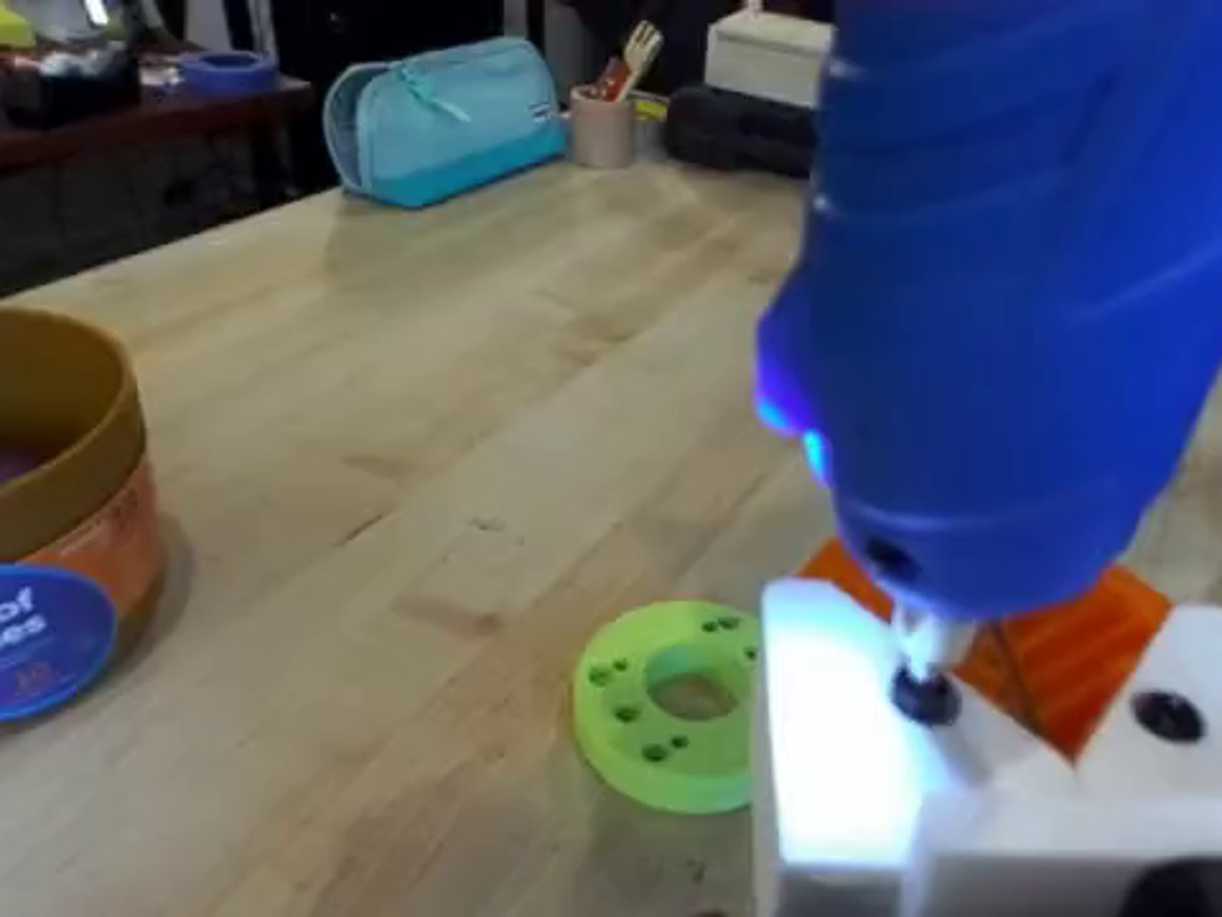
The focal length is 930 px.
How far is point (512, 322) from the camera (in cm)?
59.6
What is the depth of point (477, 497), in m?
0.447
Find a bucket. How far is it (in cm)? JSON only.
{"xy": [29, 551], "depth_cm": 28.8}
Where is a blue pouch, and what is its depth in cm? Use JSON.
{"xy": [436, 120], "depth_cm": 73.7}
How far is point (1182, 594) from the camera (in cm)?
43.9
